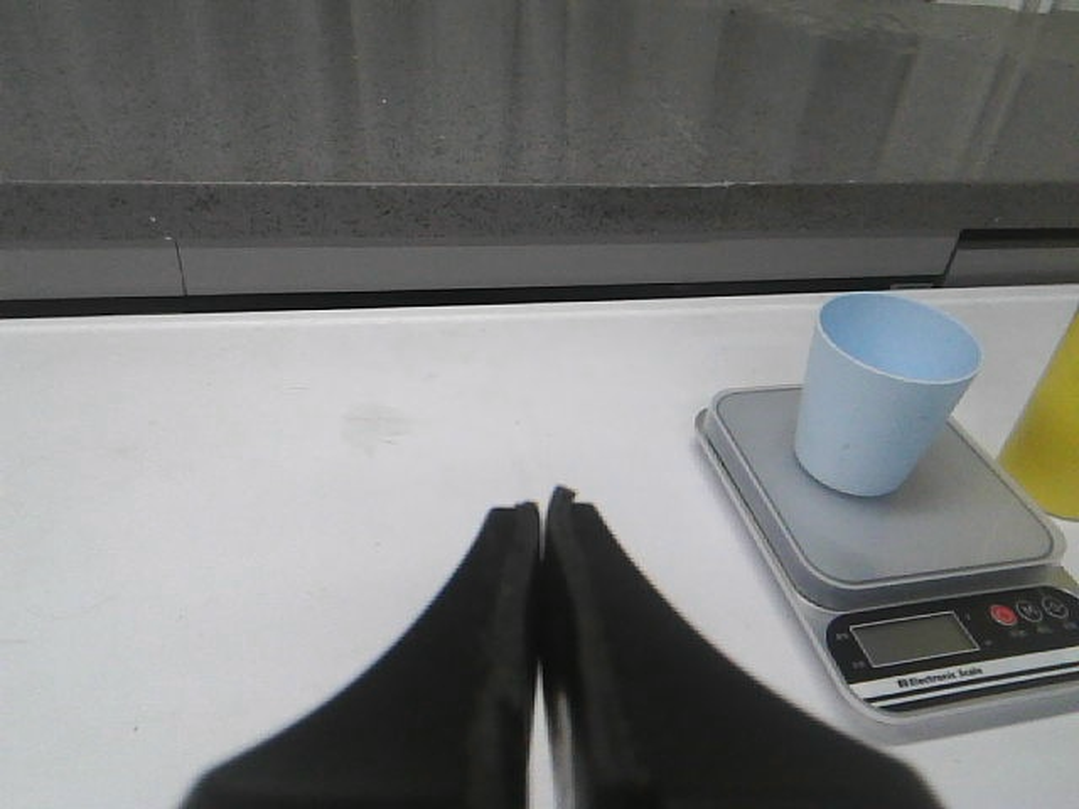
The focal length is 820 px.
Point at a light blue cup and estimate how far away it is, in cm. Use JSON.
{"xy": [882, 415], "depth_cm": 37.7}
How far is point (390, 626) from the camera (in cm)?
37.9
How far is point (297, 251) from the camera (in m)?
0.562
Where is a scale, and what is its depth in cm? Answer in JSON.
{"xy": [944, 540], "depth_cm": 39.8}
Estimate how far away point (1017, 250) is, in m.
0.687
